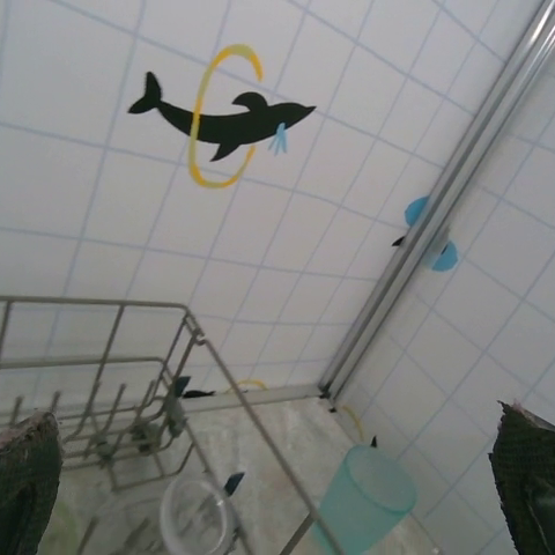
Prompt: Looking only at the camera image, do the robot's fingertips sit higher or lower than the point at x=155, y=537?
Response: higher

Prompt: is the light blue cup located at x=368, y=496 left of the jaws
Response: no

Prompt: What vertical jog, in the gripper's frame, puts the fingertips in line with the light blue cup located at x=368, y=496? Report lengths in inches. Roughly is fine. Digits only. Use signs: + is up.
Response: -11

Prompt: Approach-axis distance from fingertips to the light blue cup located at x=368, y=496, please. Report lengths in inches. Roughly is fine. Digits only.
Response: 8

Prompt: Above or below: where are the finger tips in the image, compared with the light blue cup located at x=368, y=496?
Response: above

